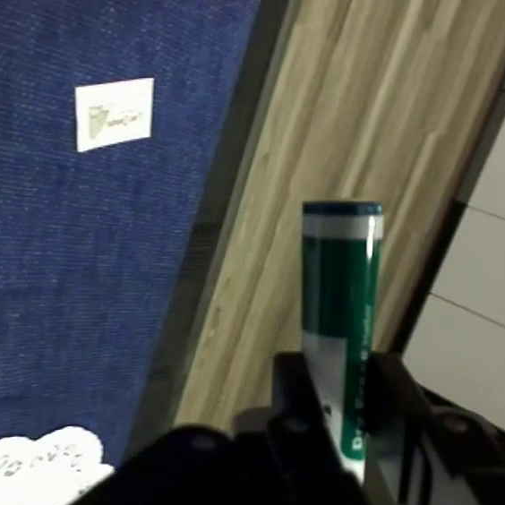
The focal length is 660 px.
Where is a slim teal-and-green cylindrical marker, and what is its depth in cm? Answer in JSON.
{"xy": [339, 222], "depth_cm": 14.9}
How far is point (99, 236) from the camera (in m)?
0.460
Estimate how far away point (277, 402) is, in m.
0.148
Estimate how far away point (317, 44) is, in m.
1.883
